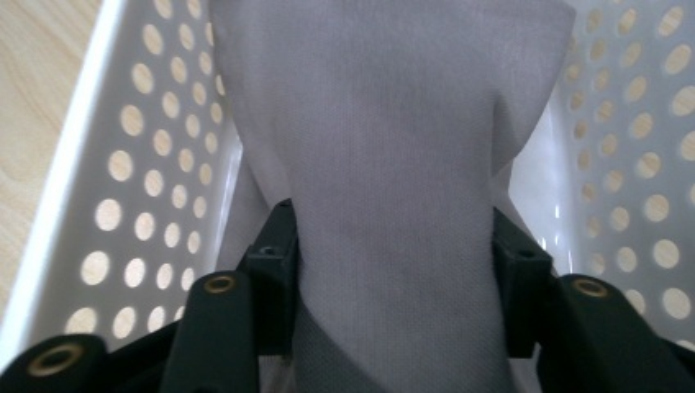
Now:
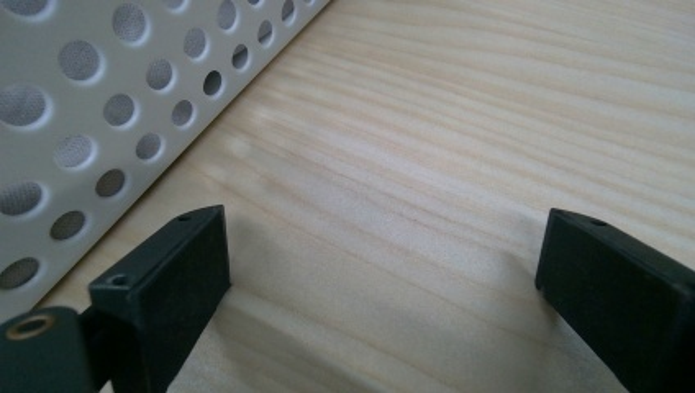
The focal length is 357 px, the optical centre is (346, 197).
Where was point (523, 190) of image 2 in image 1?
out of view
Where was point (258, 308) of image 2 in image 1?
out of view
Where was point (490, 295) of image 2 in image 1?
out of view
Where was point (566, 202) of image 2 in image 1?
out of view
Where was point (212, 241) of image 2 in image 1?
on the gripper
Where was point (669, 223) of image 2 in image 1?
out of view
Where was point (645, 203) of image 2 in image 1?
out of view
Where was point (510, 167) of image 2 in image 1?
out of view
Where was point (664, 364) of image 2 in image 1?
on the gripper
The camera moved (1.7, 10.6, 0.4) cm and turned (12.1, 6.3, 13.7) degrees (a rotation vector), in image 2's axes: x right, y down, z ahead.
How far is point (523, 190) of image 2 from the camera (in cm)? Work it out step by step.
Match in image 1: out of view, so can't triangulate
Depth ≈ 11.4 cm
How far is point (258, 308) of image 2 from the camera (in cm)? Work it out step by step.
Match in image 1: out of view, so can't triangulate
Depth ≈ 9.7 cm
